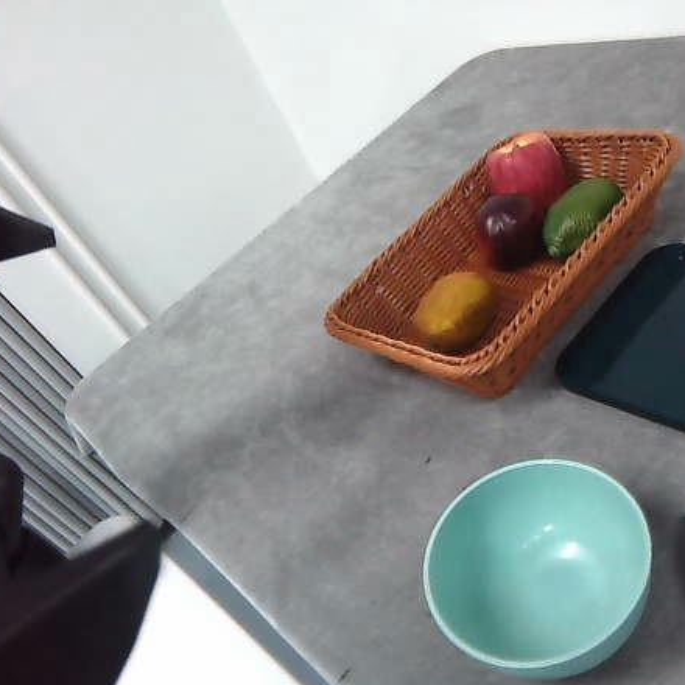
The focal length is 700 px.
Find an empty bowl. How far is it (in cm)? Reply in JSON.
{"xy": [537, 565], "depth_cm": 40.4}
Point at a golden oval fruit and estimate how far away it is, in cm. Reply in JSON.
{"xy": [452, 309], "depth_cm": 54.5}
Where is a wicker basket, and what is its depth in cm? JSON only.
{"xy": [506, 265], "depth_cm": 61.6}
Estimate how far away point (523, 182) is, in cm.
61.7
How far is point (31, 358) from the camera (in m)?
1.408
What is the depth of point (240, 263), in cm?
87.3
